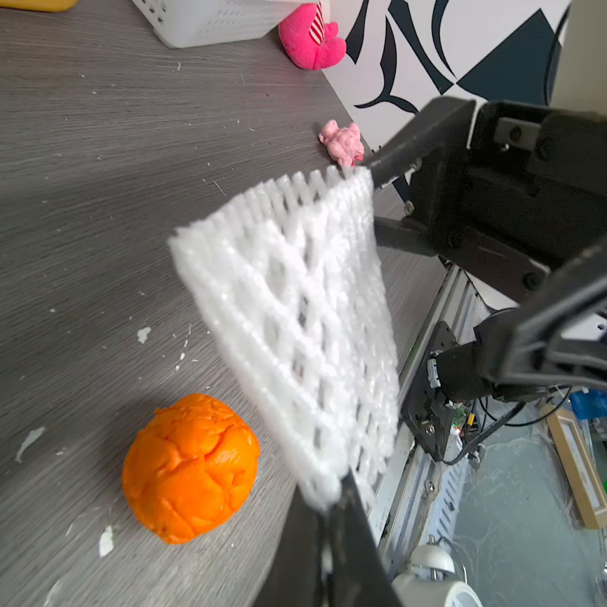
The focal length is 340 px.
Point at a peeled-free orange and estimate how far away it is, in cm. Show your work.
Position in the image: (190, 462)
Edges: (142, 428), (237, 509)
Size in pixels = √((237 − 142)² + (509 − 428)²) = 125 px
Real size ≈ 6.1 cm
Depth = focal length × real size / size in pixels = 340 × 6.1 / 125 = 16.6 cm
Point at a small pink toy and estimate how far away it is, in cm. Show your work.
Position in the image: (342, 140)
Edges: (328, 152), (359, 130)
Size in pixels = √((359 − 328)² + (152 − 130)²) = 38 px
Real size ≈ 5.6 cm
Depth = focal length × real size / size in pixels = 340 × 5.6 / 38 = 50.1 cm
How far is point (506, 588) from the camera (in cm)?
38.0
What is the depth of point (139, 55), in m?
0.317
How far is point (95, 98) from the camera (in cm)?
26.6
